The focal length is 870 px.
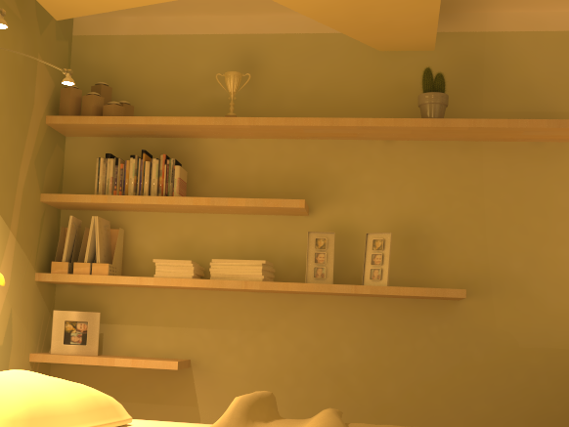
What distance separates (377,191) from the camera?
4.44 meters

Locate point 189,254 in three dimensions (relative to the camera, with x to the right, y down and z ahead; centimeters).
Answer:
(-50, 21, 449)

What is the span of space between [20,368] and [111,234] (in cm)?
84

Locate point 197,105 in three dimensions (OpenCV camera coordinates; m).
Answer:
(-0.46, -0.57, 4.59)

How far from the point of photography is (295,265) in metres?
4.43

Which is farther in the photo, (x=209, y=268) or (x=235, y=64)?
(x=235, y=64)

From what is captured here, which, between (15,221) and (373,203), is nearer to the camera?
(15,221)

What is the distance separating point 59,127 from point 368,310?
6.02ft

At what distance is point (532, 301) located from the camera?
430cm

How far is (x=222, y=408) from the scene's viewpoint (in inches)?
172

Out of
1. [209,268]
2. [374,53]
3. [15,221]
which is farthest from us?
[374,53]

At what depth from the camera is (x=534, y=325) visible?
428cm

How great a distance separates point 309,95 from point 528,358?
1.70 metres

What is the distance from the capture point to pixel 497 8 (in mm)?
4454

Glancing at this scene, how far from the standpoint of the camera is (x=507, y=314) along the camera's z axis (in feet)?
14.1

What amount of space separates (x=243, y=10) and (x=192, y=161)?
2.74 ft

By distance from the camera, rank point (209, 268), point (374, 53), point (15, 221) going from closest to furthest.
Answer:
point (15, 221)
point (209, 268)
point (374, 53)

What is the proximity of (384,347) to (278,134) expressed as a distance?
1194 millimetres

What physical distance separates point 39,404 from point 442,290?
211 centimetres

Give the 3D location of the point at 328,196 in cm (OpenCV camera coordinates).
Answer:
(23, -8, 446)

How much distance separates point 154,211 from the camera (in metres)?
4.51

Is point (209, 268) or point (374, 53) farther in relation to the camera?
point (374, 53)

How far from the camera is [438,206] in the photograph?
173 inches
